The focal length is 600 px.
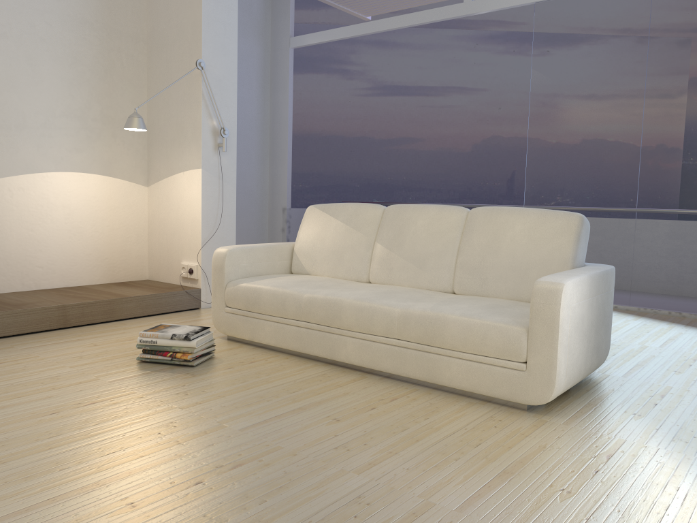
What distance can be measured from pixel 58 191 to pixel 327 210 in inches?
81.7

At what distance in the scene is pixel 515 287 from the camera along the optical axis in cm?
309

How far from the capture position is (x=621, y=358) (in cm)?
350

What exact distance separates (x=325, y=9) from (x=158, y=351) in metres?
9.47

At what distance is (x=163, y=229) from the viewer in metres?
4.96

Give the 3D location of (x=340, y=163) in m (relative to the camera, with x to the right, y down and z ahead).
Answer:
(-0.14, -1.77, 10.95)

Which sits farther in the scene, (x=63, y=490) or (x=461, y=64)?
(x=461, y=64)

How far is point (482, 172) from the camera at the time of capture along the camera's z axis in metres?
11.1

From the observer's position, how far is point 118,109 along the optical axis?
4.80m

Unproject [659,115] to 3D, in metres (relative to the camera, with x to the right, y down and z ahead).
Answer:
(2.57, -1.21, 4.99)

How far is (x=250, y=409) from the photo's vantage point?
8.12 feet

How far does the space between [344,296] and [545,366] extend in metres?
1.09

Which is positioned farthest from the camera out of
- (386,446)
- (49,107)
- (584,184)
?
(584,184)

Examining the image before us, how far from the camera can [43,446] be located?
2.06 meters

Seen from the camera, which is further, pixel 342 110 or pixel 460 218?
pixel 342 110

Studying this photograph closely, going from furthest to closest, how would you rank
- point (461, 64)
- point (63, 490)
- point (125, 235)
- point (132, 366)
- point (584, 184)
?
point (461, 64)
point (584, 184)
point (125, 235)
point (132, 366)
point (63, 490)

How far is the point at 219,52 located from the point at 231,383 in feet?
9.48

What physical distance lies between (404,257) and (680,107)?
9.84 feet

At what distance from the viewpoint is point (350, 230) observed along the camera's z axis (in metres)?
3.81

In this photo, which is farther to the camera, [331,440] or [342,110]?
[342,110]

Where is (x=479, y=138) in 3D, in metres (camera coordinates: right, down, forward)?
(2.38, -2.24, 10.98)

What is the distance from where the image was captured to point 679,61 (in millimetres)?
4878

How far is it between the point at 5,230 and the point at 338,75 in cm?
761
